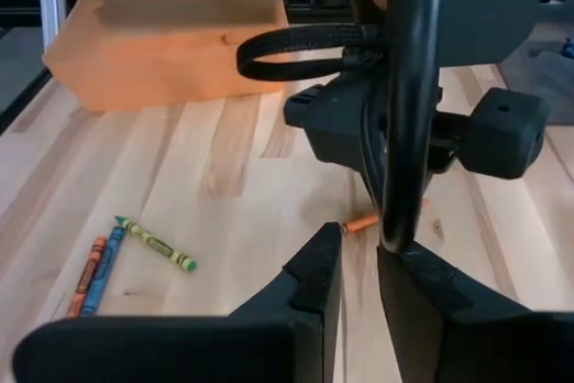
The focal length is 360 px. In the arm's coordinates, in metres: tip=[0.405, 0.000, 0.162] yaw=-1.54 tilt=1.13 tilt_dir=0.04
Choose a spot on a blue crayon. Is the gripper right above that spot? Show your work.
Blue crayon: at (90, 305)
Spot straight below the gripper: below the picture
Error right in the picture: about -0.188 m
Error up in the picture: about 0.052 m
Picture right, in the arm's axes = (cos(yaw), sin(yaw)) = (cos(-1.54), sin(-1.54)) = (0.031, -1.000)
Picture up, in the arm's axes = (-sin(yaw), cos(yaw)) = (1.000, 0.031)
Move = error right * picture right + error up * picture up = -0.188 * (0.031, -1.000) + 0.052 * (1.000, 0.031) = (0.046, 0.190) m
Goal = tip + move = (0.405, 0.000) + (0.046, 0.190) = (0.451, 0.190) m
Length of the move = sqrt(0.046^2 + 0.190^2) = 0.195 m
Lined up (within 0.02 m)? 0.195 >= 0.02, so no
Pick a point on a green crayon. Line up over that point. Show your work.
Green crayon: at (181, 260)
Spot straight below the gripper: below the picture
Error right in the picture: about -0.132 m
Error up in the picture: about 0.089 m
Picture right, in the arm's axes = (cos(yaw), sin(yaw)) = (cos(-1.54), sin(-1.54)) = (0.031, -1.000)
Picture up, in the arm's axes = (-sin(yaw), cos(yaw)) = (1.000, 0.031)
Move = error right * picture right + error up * picture up = -0.132 * (0.031, -1.000) + 0.089 * (1.000, 0.031) = (0.085, 0.135) m
Goal = tip + move = (0.405, 0.000) + (0.085, 0.135) = (0.490, 0.135) m
Length of the move = sqrt(0.085^2 + 0.135^2) = 0.160 m
Lined up before moving (within 0.02 m)? 0.160 >= 0.02, so no
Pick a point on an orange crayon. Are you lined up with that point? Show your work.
Orange crayon: at (100, 241)
Spot straight below the gripper: below the picture
Error right in the picture: about -0.203 m
Error up in the picture: about 0.105 m
Picture right, in the arm's axes = (cos(yaw), sin(yaw)) = (cos(-1.54), sin(-1.54)) = (0.031, -1.000)
Picture up, in the arm's axes = (-sin(yaw), cos(yaw)) = (1.000, 0.031)
Move = error right * picture right + error up * picture up = -0.203 * (0.031, -1.000) + 0.105 * (1.000, 0.031) = (0.099, 0.206) m
Goal = tip + move = (0.405, 0.000) + (0.099, 0.206) = (0.504, 0.206) m
Length of the move = sqrt(0.099^2 + 0.206^2) = 0.229 m
Lined up (within 0.02 m)? 0.229 >= 0.02, so no
